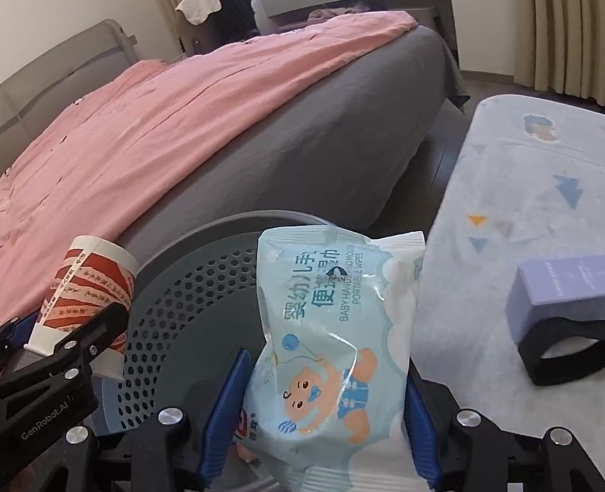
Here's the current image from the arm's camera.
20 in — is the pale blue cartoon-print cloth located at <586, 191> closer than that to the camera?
Yes

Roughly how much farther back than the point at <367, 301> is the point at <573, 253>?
3.9 in

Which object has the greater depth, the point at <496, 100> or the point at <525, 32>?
The point at <525, 32>

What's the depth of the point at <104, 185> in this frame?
14.5 in

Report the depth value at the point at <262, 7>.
83.9 in

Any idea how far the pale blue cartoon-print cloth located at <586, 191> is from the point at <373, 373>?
12.6 in

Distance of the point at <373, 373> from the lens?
3.5 in

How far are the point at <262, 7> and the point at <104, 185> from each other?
100.4 in

